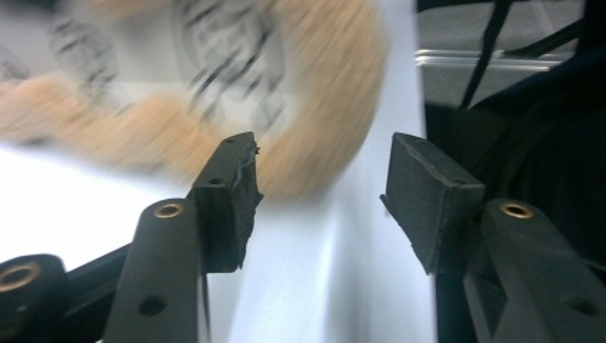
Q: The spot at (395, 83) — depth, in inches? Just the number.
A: 8.5
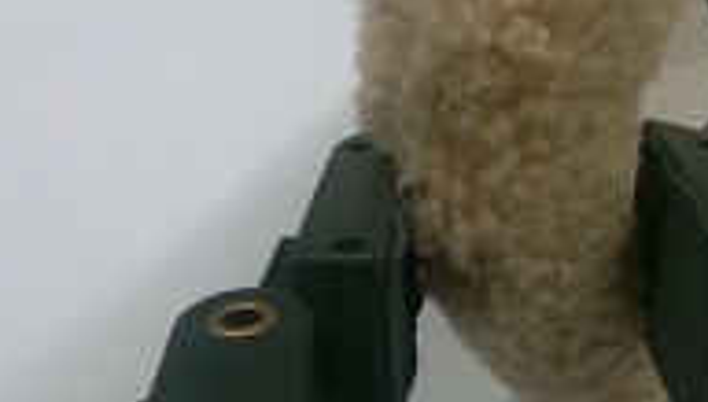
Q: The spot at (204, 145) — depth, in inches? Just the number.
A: 7.1
